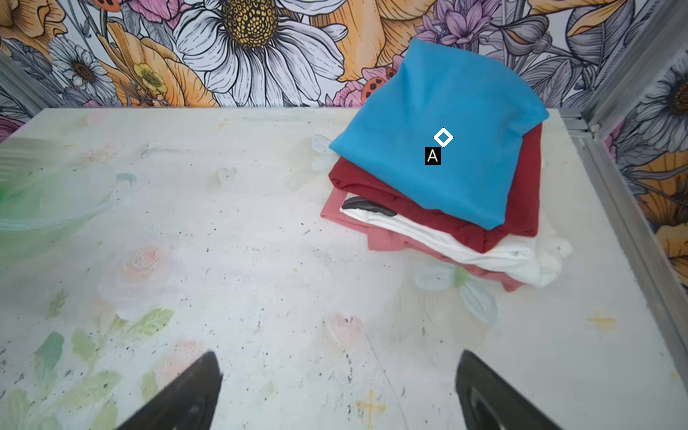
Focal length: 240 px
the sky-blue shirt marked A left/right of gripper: Right.
